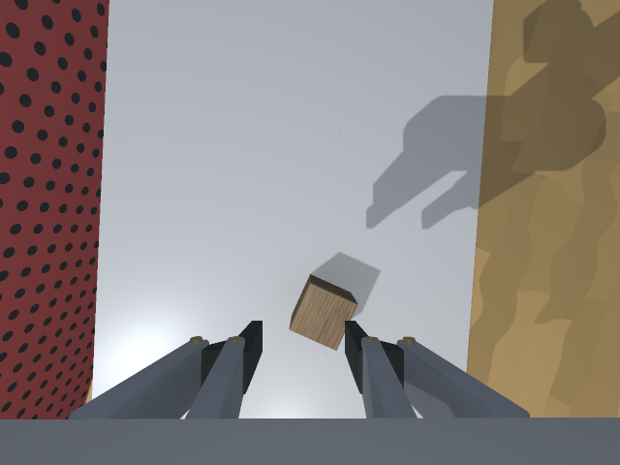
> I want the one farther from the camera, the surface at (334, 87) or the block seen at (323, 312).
The surface at (334, 87).
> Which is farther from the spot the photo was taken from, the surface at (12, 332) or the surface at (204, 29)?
The surface at (12, 332).
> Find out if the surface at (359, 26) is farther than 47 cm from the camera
No.
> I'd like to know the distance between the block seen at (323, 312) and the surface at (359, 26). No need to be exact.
25 cm.
